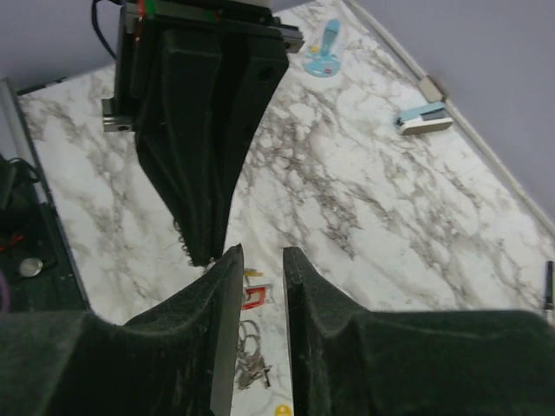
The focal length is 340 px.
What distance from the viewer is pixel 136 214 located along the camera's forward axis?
0.545 metres

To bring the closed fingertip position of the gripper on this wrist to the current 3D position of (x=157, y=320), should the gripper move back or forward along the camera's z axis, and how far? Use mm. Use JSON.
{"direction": "back", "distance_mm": 78}

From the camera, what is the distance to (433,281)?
53.6 cm

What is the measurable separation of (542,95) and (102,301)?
74.0cm

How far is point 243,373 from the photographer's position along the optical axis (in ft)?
1.527

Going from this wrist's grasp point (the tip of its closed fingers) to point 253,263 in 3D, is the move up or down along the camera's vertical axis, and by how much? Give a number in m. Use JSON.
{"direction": "down", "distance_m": 0.064}

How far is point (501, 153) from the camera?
63.7 centimetres

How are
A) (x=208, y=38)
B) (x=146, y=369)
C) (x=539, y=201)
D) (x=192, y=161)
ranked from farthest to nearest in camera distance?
(x=539, y=201)
(x=192, y=161)
(x=208, y=38)
(x=146, y=369)

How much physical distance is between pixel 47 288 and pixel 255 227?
31.7 cm

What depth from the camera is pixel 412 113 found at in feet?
2.078

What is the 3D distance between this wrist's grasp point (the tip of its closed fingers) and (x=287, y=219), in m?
0.411

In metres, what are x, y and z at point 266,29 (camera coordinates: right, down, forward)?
(-0.005, -0.078, 0.146)

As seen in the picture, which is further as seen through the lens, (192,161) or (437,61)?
(437,61)

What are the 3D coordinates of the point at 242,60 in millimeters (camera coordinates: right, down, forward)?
(-16, -63, 144)

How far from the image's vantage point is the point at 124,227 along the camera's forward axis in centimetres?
53.5

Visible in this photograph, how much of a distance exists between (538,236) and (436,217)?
18.1 cm

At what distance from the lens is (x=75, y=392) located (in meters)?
0.033

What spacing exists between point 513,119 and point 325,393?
68.9 cm

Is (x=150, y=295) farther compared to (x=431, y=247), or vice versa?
(x=431, y=247)

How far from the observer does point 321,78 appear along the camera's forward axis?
0.685 meters

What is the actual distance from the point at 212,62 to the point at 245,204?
0.434 m

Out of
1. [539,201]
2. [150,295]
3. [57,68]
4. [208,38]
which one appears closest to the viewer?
[208,38]

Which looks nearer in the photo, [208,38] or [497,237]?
[208,38]

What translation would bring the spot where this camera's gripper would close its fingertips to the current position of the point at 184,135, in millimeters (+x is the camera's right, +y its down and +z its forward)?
(-37, -52, 8)

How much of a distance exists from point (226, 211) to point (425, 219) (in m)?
0.477

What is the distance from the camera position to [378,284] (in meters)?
0.528

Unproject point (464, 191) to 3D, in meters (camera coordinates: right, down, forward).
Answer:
(0.331, -0.033, 0.606)
